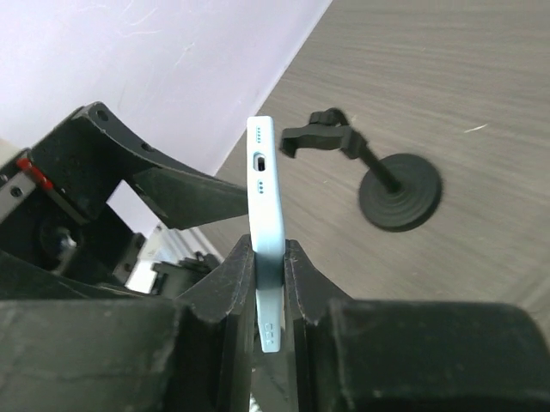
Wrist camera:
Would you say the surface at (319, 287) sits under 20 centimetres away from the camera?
yes
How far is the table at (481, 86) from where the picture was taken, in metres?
From the viewpoint of this photo, the table at (481, 86) is 0.44 metres away.
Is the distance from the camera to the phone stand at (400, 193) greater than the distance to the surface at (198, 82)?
no
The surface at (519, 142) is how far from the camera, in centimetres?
Seen from the camera, the surface at (519, 142) lies at a depth of 39 centimetres.
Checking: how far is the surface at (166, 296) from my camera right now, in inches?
The z-distance from the camera to the surface at (166, 296) is 18 inches.
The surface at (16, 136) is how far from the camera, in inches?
Along the camera's viewing axis, the surface at (16, 136) is 22 inches out.
